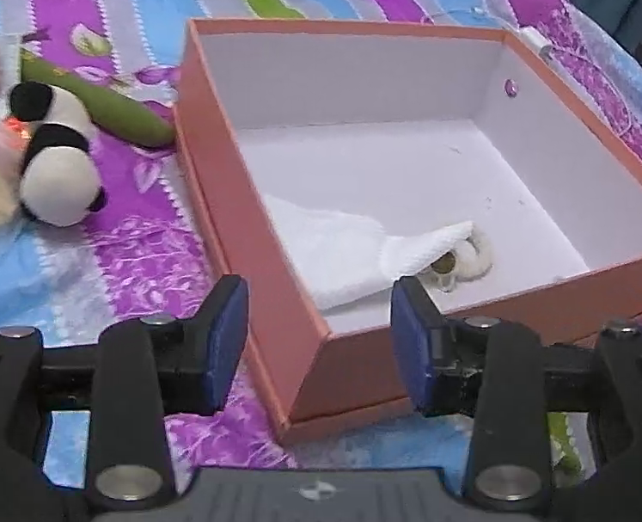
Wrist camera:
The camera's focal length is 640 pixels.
Operator: Let me know the depth of the spot at pixel 329,209. In millimeters, please.
Robot: 549 mm
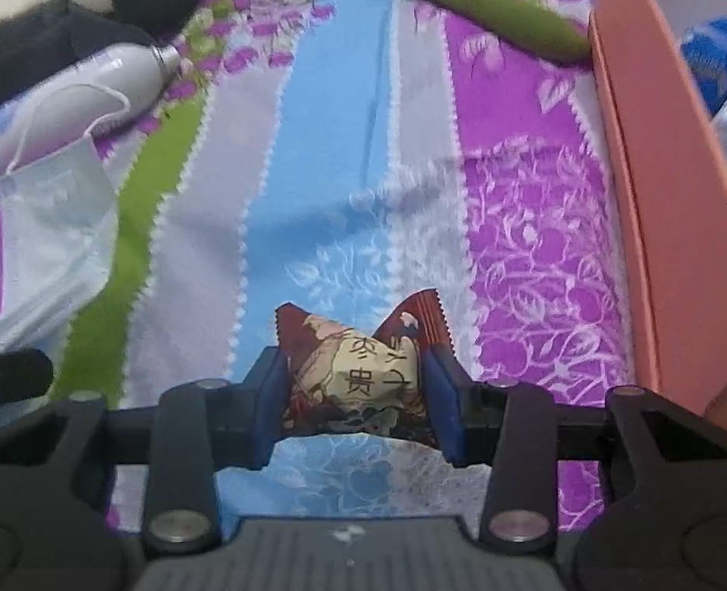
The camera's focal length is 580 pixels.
Operator: Let me know the depth of the spot at pixel 54,114. In millimeters, please.
Robot: 364 mm
